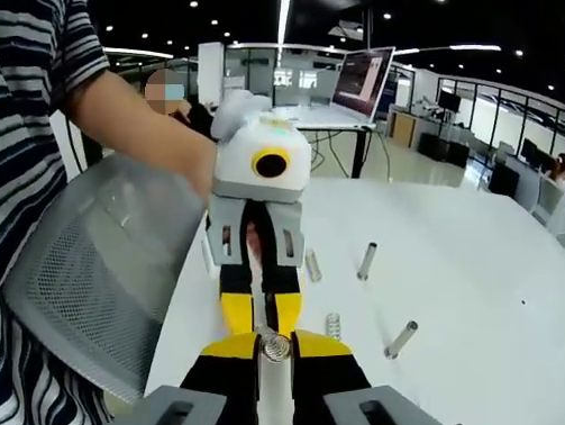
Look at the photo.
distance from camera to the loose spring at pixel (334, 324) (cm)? Close to 24.8 centimetres.
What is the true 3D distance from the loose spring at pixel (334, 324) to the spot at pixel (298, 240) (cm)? Straight line: 12.7 centimetres.
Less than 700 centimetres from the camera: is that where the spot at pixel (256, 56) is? yes
